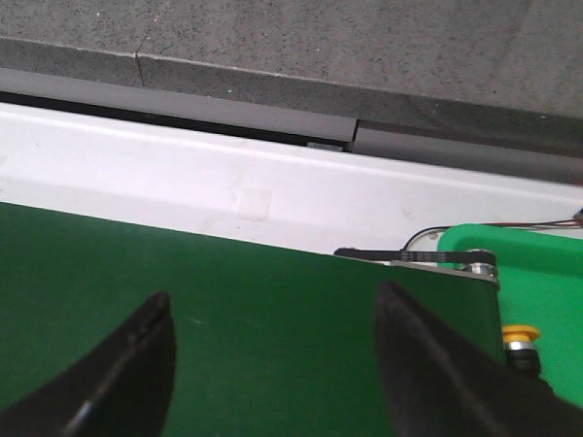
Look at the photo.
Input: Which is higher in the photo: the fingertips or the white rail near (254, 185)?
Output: the white rail near (254, 185)
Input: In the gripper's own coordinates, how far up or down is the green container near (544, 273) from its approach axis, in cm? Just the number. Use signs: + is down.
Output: 13.8
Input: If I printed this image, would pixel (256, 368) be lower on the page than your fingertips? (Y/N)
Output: Y
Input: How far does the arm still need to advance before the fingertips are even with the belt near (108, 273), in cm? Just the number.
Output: 19.7
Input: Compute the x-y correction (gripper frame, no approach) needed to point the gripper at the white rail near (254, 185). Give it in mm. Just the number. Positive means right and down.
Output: -17, 86
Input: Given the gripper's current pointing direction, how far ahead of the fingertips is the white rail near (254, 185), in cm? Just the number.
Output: 34.1
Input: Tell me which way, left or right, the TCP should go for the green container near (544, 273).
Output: right
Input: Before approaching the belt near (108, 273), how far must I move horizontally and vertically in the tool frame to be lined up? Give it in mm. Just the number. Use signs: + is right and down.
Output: -115, 99
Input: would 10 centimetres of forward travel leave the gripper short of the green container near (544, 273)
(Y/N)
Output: Y
